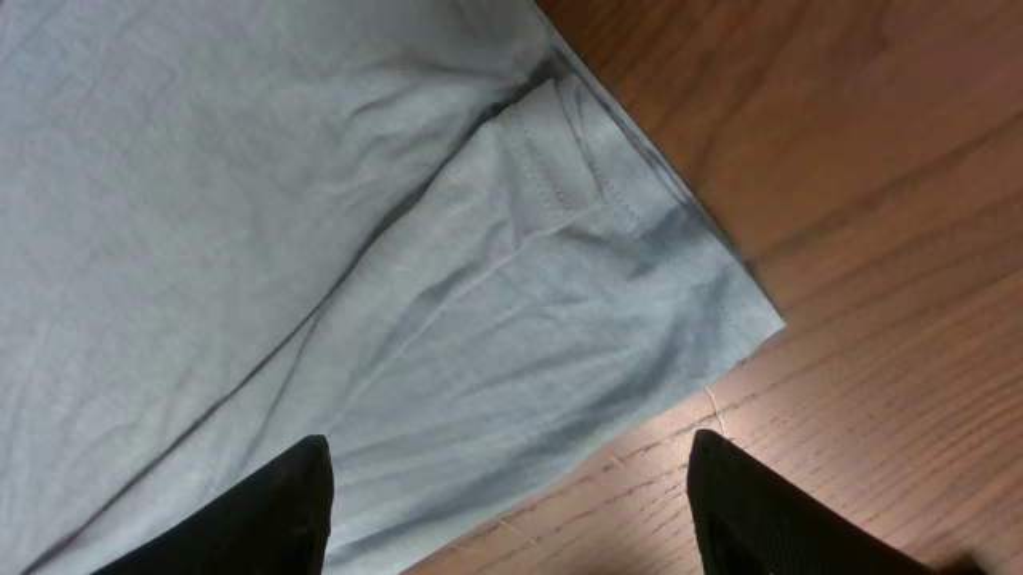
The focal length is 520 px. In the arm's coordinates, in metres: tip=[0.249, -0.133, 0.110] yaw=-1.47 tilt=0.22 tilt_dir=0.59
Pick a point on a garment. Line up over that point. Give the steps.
Garment: at (357, 241)
Spot straight below the gripper: (540, 300)
Error right in the image: about -0.076 m
Error up in the image: about 0.023 m
Image right, in the arm's axes = (cos(yaw), sin(yaw)) = (cos(-1.47), sin(-1.47)) = (0.101, -0.995)
Image up, in the arm's axes = (-sin(yaw), cos(yaw)) = (0.995, 0.101)
Move = error right * image right + error up * image up = -0.076 * (0.101, -0.995) + 0.023 * (0.995, 0.101) = (0.015, 0.078) m
New position = tip + move = (0.249, -0.133) + (0.015, 0.078) = (0.264, -0.055) m
Distance to move = sqrt(0.015^2 + 0.078^2) = 0.079 m
Lined up already (within 0.02 m)? 0.079 >= 0.02, so no
